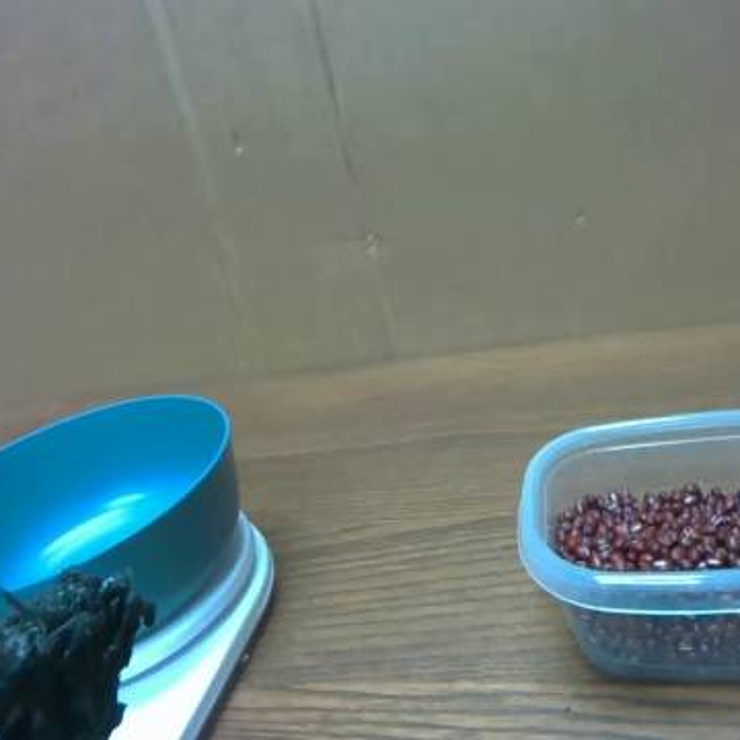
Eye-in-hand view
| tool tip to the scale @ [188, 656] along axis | 160 mm |
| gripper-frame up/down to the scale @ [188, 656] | Down: 189 mm |
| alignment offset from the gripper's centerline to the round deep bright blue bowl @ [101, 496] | Left: 222 mm and down: 171 mm |
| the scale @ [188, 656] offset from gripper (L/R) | Left: 132 mm |
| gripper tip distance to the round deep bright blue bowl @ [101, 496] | 386 mm |
